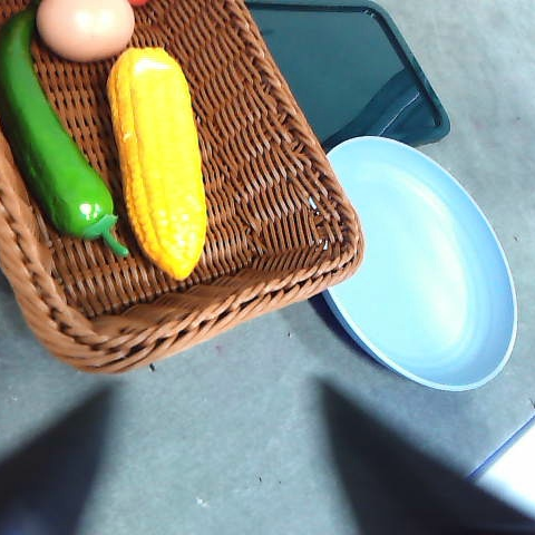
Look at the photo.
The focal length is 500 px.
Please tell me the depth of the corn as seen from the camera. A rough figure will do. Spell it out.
two hundred seventy-eight millimetres

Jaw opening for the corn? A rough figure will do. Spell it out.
forty-three millimetres

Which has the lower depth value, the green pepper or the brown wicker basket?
the green pepper

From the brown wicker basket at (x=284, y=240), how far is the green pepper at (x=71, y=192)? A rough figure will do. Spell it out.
one hundred thirty-six millimetres

